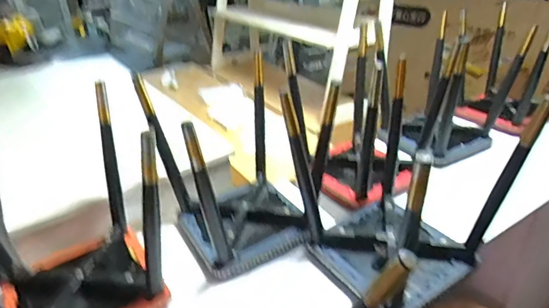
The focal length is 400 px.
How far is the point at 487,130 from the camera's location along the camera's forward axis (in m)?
1.380

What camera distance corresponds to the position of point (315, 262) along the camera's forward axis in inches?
37.18

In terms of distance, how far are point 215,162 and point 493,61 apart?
152.5 centimetres

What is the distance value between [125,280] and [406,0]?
2.460m

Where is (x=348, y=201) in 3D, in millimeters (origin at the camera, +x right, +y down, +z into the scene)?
(207, 133, 1116)

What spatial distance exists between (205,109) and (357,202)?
103.9 cm

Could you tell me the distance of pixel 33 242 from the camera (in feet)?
3.207

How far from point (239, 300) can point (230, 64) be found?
184.3 centimetres

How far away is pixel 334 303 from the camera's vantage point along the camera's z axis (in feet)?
3.094

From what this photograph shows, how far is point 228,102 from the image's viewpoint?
76.68 inches

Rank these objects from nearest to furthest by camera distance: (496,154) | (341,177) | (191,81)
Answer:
(341,177), (496,154), (191,81)

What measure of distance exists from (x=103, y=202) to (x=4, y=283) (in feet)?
0.848

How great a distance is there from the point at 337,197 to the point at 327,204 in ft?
0.111

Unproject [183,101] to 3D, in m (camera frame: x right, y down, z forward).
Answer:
(-0.455, -0.263, 1.992)

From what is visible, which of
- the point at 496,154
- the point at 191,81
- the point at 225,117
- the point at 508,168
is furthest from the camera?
the point at 191,81

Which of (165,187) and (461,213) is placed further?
(461,213)

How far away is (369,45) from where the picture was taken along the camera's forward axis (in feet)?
4.668

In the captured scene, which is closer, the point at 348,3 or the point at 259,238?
the point at 259,238

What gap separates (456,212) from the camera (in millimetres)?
1609

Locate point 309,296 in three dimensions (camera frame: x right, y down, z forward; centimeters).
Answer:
(8.3, 34.1, 96.0)

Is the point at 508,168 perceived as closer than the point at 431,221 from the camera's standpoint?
Yes

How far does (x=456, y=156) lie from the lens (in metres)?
1.262

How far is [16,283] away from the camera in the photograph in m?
0.870
